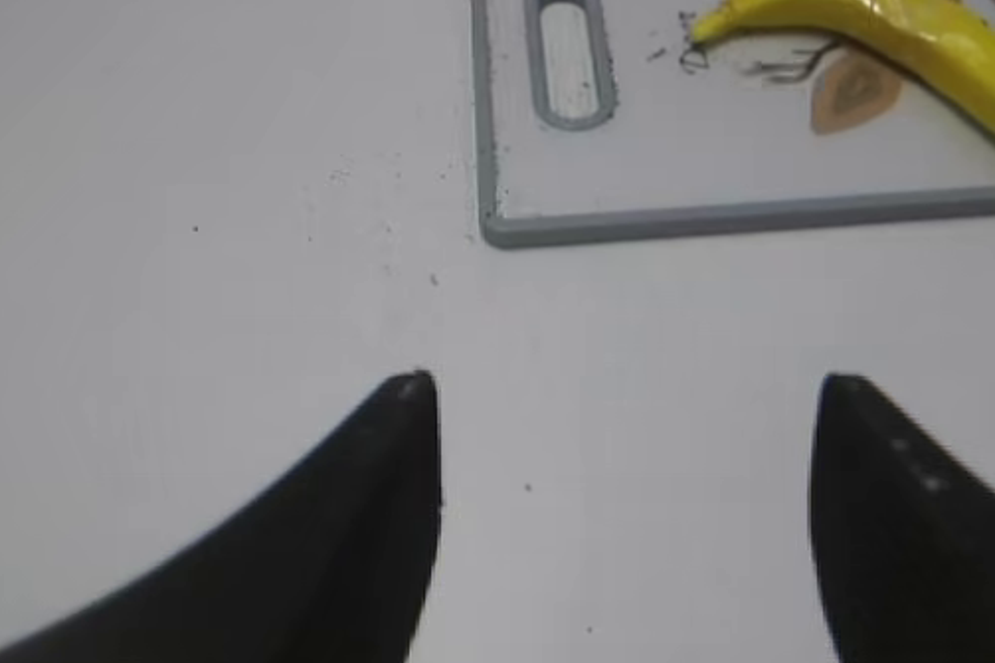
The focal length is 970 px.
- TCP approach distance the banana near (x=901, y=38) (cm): 36.5
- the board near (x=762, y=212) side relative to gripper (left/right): right
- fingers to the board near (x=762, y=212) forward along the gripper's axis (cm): 29.6
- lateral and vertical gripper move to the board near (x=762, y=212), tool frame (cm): 6.4 to the right / 8.7 down
